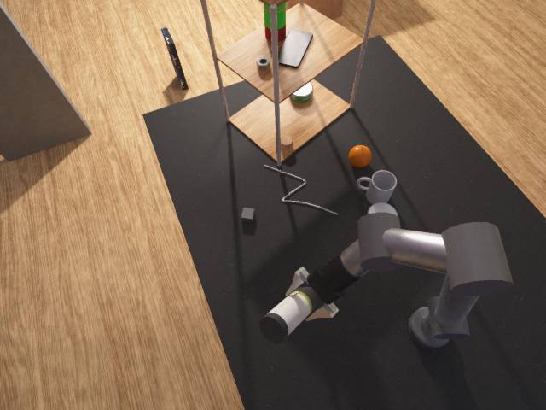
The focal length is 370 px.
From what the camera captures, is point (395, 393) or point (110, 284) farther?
point (110, 284)

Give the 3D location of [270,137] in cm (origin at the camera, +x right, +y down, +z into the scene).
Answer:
(-1.0, -22.1, 121.2)

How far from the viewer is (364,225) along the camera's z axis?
61.8 centimetres

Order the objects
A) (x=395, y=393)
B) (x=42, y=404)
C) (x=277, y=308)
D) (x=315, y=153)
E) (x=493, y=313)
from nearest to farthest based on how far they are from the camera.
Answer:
(x=277, y=308) → (x=395, y=393) → (x=493, y=313) → (x=315, y=153) → (x=42, y=404)

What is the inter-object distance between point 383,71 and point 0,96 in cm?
194.9

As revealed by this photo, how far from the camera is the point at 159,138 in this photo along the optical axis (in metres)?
1.24

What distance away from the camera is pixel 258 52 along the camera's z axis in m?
1.03

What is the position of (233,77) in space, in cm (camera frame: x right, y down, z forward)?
(-28.1, -90.3, 260.0)

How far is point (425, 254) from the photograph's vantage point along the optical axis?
526 millimetres

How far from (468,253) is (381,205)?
58.2cm

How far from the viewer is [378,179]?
3.543ft

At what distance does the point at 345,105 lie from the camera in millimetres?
1268

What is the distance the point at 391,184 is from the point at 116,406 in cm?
152.0

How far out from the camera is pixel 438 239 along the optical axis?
0.52 metres

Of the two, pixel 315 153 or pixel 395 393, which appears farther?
pixel 315 153

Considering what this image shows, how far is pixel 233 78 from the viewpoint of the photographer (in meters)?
2.60

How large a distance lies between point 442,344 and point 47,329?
1798mm

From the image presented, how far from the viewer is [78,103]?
2.53m

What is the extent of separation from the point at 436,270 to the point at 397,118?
2.744ft

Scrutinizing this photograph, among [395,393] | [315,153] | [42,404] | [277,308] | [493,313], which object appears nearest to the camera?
[277,308]

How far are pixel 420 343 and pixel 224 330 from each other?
1.570ft

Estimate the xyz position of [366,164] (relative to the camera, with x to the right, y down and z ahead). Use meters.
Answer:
(0.285, -0.123, 1.118)
